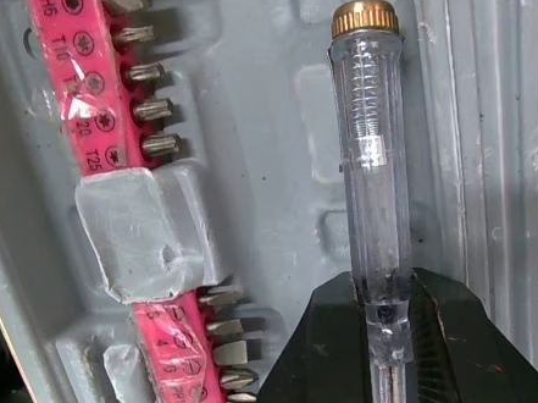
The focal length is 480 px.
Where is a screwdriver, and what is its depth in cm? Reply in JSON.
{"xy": [365, 51], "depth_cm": 8.9}
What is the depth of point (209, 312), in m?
0.12
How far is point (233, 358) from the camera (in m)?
0.12
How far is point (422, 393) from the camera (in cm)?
8.5
